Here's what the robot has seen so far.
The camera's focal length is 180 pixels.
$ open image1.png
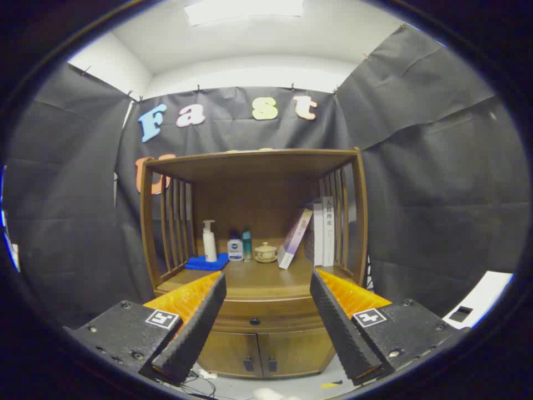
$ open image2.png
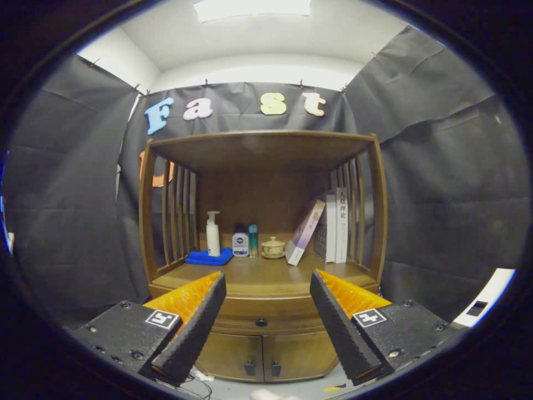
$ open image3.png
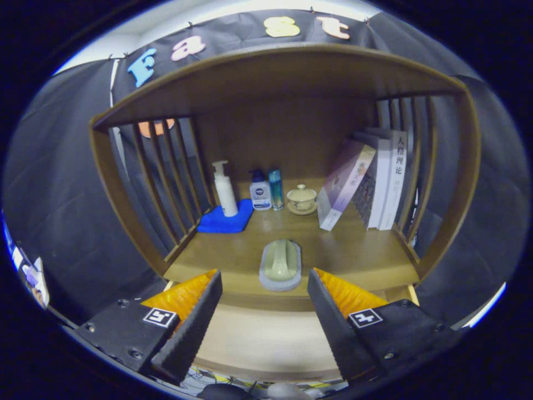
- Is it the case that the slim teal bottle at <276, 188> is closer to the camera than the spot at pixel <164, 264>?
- No
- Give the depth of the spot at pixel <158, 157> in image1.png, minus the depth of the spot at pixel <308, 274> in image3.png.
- 74.0 cm
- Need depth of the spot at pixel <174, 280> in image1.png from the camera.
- Approximately 43.8 cm
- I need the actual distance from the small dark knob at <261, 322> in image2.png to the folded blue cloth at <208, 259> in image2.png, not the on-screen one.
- Approximately 29.9 cm
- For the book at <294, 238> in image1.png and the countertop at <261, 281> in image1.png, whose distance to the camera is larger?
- The book
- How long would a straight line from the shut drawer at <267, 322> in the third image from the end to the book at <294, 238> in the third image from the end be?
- Approximately 31.8 cm
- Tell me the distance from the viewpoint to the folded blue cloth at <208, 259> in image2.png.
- Approximately 52.6 cm
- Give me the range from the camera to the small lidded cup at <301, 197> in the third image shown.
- Approximately 46.9 cm
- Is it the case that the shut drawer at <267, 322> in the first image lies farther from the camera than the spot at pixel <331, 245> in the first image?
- No
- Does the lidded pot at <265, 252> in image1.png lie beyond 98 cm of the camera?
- No
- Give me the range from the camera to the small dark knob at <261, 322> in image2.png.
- Approximately 30.4 cm
